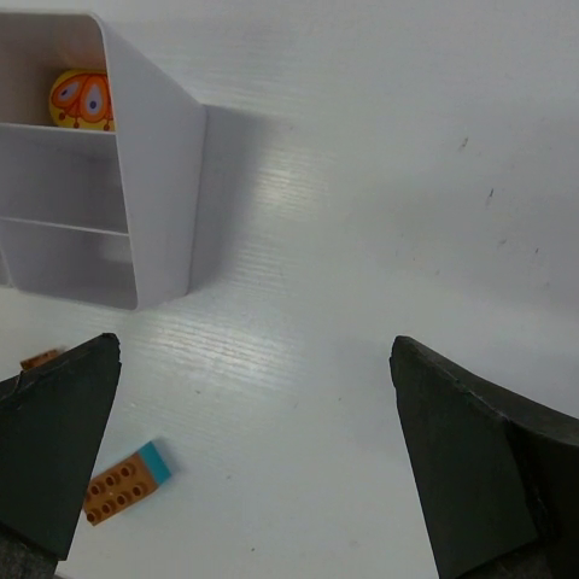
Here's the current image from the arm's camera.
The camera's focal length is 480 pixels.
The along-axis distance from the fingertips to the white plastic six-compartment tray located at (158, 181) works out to 14.4 cm.
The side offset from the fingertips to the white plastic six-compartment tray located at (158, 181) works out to 6.1 cm left.
